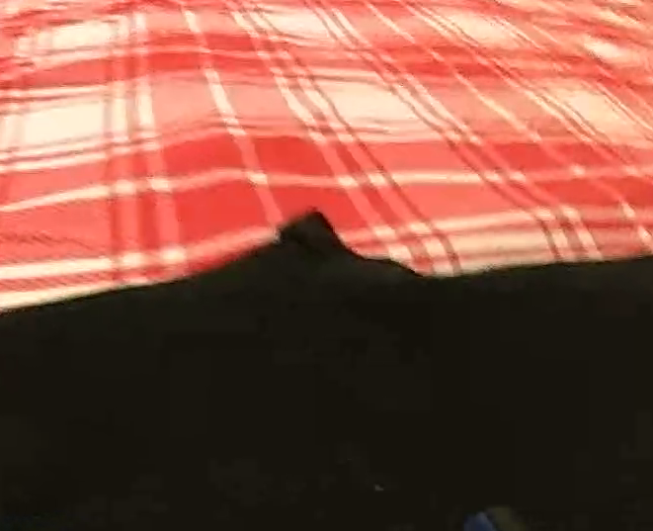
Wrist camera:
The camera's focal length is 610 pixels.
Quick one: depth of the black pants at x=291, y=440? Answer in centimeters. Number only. 14.1
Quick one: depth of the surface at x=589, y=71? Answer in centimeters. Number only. 45.2
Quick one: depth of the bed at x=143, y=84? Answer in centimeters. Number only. 31.7
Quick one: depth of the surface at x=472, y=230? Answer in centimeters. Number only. 23.4
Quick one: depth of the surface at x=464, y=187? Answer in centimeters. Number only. 26.0
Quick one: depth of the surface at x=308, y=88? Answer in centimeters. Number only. 33.3
